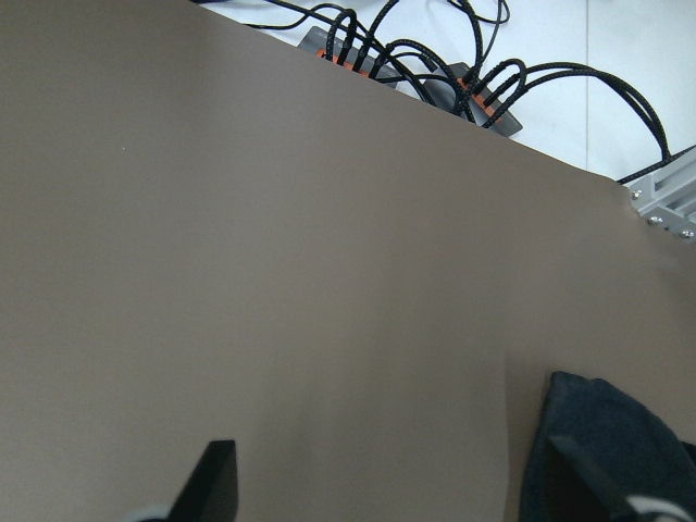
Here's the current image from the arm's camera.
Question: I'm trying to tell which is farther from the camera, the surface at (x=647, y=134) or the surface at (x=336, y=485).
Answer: surface at (x=647, y=134)

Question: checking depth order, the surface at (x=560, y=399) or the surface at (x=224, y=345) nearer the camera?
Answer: surface at (x=224, y=345)

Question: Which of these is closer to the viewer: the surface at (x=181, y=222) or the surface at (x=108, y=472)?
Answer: surface at (x=108, y=472)

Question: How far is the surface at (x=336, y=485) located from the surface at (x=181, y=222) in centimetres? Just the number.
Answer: 16.6

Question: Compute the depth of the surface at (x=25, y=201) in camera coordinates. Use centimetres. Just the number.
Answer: 26.6

